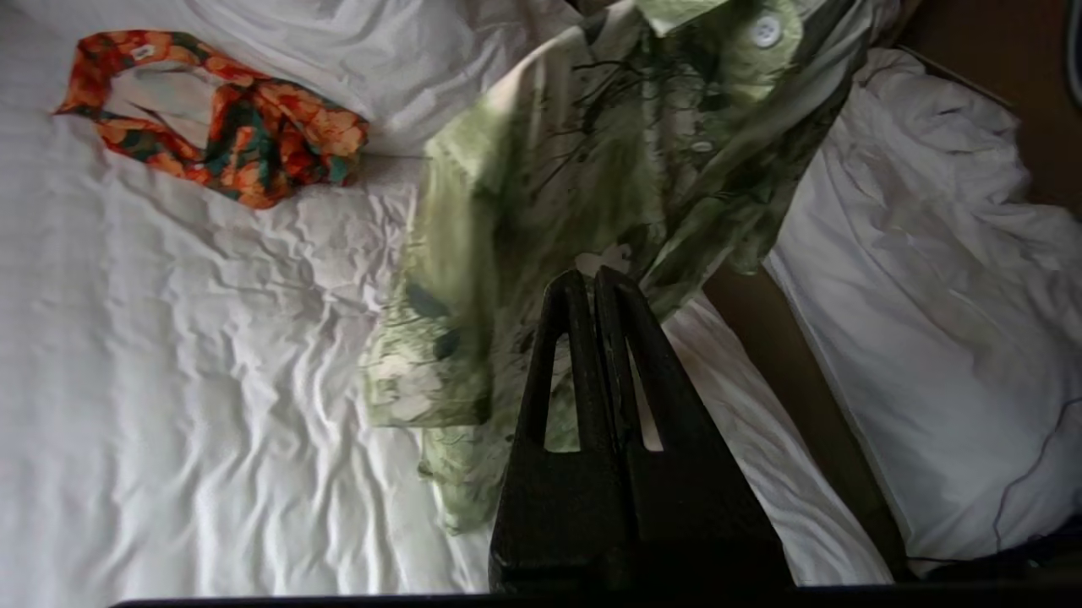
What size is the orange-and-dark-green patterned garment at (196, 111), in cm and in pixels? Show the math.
Physical span: about 46.0 cm
Edge pixels: (73, 60), (353, 176)
Apparent span = sqrt((353 - 73)^2 + (176 - 60)^2) = 303 px
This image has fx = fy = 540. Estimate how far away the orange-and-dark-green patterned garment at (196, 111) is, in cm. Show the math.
Distance = focal length * physical span / apparent span = 540 * 46.0 / 303 = 82.0 cm
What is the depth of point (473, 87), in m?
1.028
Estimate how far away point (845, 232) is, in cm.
134.0
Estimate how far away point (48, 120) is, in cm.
82.6
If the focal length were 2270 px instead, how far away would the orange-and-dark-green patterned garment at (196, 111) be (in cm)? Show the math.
Distance = focal length * physical span / apparent span = 2270 * 46.0 / 303 = 344.6 cm
